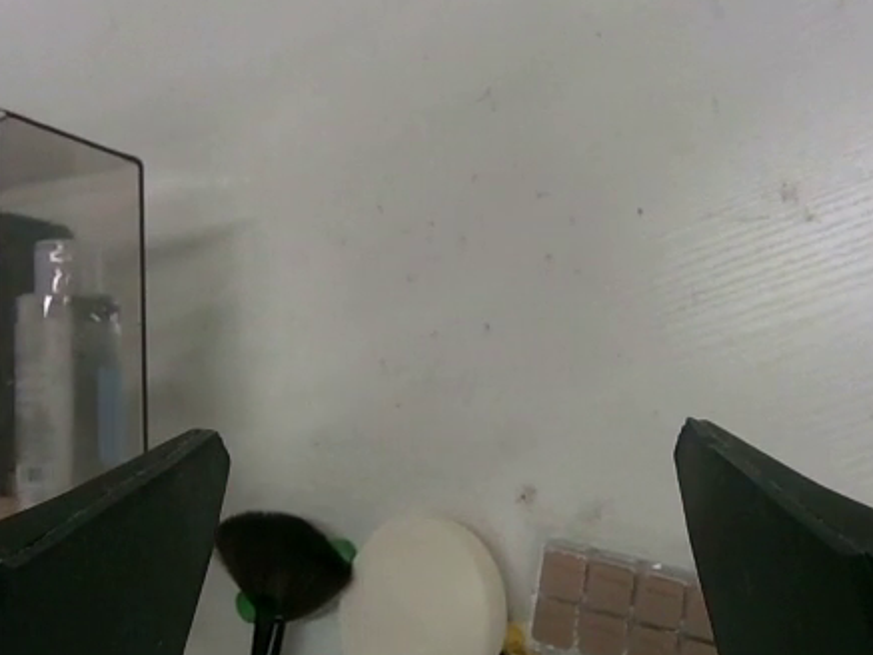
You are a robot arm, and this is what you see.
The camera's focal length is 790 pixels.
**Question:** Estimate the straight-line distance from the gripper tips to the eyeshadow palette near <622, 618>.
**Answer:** around 213 mm

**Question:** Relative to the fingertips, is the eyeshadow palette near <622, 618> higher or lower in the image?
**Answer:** lower

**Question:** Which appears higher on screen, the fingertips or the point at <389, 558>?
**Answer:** the fingertips

